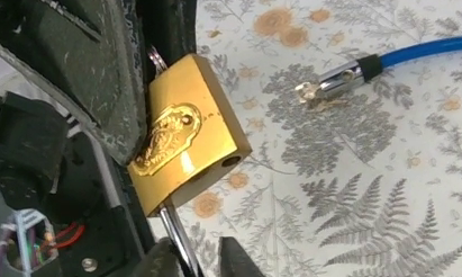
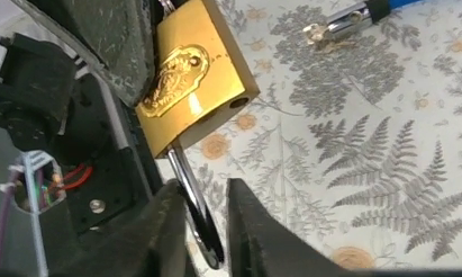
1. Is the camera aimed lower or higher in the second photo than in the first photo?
lower
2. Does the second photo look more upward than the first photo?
no
